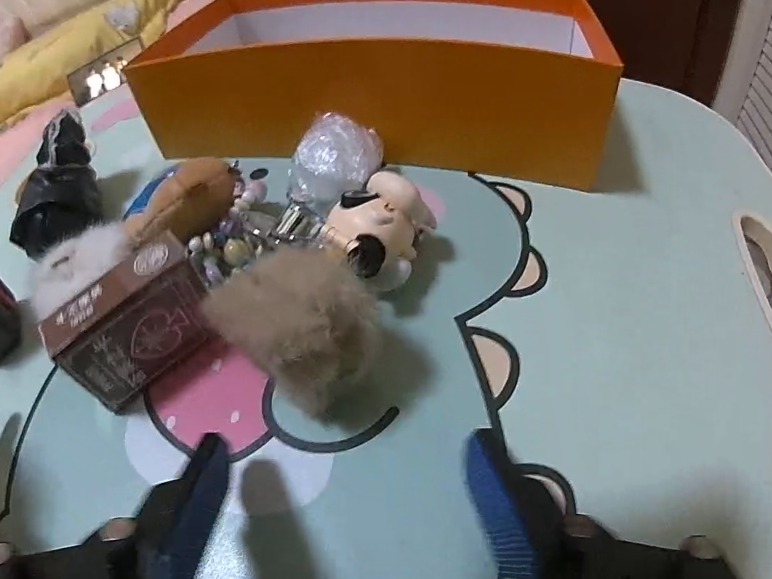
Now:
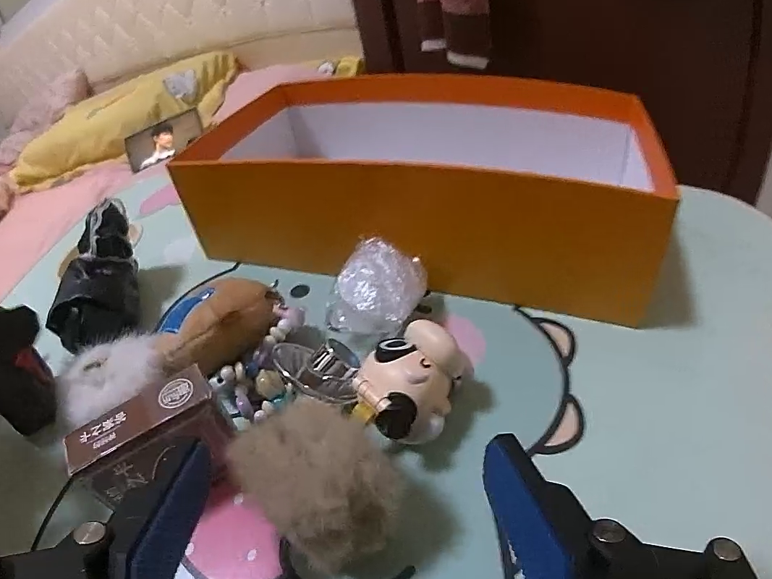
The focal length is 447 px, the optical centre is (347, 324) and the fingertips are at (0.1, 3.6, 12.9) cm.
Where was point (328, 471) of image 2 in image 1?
[306, 294]
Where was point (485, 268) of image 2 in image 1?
[439, 138]
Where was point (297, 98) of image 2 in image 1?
[243, 5]
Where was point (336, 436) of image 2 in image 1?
[310, 268]
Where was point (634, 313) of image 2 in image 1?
[585, 177]
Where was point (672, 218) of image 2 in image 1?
[616, 88]
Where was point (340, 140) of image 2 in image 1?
[290, 35]
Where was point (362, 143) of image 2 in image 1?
[313, 33]
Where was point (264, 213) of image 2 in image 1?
[218, 103]
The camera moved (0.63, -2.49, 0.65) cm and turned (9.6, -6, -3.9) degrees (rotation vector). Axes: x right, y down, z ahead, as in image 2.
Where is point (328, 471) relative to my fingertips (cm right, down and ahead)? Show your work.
In image 1: (306, 294)
Lens distortion: small
With the camera's turn undone = (306, 294) rotated by (-9.6, 6, 3.9) degrees = (353, 368)
Shift in y = 368 - 471 = -103 px
Pixels from centre = 368 - 324 = 44 px
Depth = (focal length * move down - pixels from centre * move ahead) / shift = (447 * (-2.49) - 44 * 0.65) / (-103) = (-1113.03 - 28.6) / (-103) = -1141.63 / (-103) = 11.1 cm
Right of the camera ≈ -0.5 cm
Down from the camera ≈ 3.8 cm
From the fingertips = (right, down, depth) - fingertips = (-0.5, 3.8, 11.1) - (0.1, 3.6, 12.9) = (-0.6, 0.2, -1.8) cm
Is that point where the fingertips would close? yes
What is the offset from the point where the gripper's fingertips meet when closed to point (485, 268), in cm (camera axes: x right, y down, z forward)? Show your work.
In image 1: (439, 138)
Lens distortion: too large to triangulate
Depth by eye ≈ 18.4 cm
Right of the camera ≈ 5.9 cm
Down from the camera ≈ -2.4 cm
From the fingertips = (right, down, depth) - fingertips = (5.9, -2.4, 18.4) - (0.1, 3.6, 12.9) = (5.8, -6.0, 5.5) cm
Is that point where the fingertips would close? no
